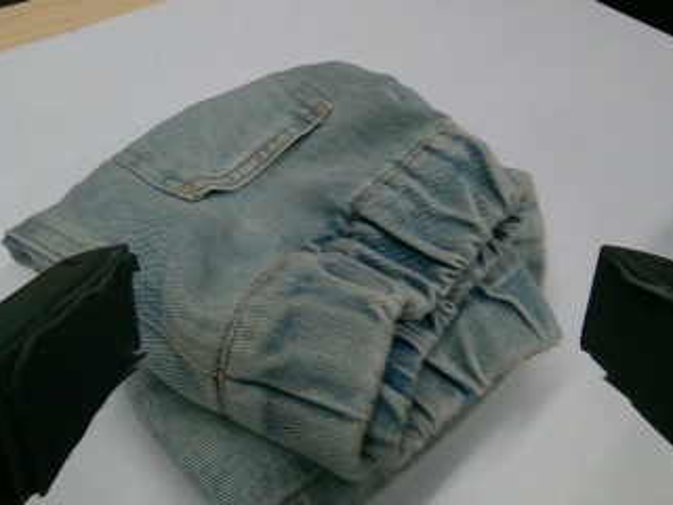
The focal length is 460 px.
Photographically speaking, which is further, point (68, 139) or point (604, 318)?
point (68, 139)

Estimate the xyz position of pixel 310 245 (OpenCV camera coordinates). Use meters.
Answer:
(-0.010, -0.003, 0.174)

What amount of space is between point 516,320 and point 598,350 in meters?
0.079

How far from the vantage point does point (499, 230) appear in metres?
0.166

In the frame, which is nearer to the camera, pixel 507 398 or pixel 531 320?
pixel 531 320

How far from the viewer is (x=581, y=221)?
0.830ft

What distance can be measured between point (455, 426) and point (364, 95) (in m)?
0.142

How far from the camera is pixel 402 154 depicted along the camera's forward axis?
0.178 metres

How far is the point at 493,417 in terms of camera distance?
0.184 metres

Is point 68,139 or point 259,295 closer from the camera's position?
point 259,295

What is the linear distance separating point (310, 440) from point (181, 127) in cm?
15.5

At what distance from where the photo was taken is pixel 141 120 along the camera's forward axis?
0.870ft

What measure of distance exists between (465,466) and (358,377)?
0.081 meters

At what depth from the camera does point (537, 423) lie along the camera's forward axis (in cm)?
18.4

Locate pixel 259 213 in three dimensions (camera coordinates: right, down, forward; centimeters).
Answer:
(-3.3, -1.7, 19.9)

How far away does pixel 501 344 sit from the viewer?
0.158m

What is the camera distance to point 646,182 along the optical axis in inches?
10.95

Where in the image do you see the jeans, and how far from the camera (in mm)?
(322, 285), 136 mm
